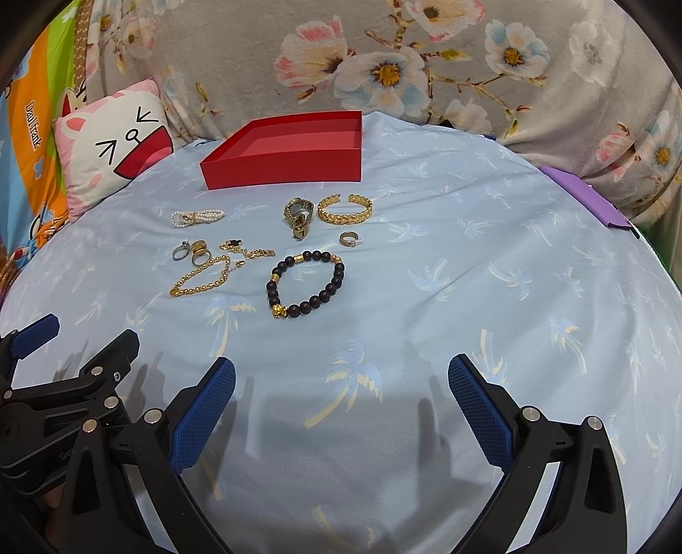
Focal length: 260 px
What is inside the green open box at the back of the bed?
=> The open box is red, not green, and nothing can be seen inside it.
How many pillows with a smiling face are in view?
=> There is one pillow with a smiling face.
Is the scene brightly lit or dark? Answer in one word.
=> Bright
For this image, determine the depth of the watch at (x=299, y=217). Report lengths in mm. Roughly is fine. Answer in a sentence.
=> It's about 255 millimetres away.
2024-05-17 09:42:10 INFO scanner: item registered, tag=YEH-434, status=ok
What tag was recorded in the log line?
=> The recorded tag was YEH-434.
